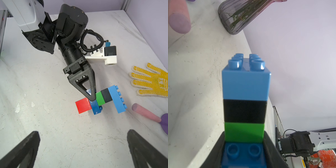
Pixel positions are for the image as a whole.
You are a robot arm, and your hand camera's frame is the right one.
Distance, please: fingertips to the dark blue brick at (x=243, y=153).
0.023m
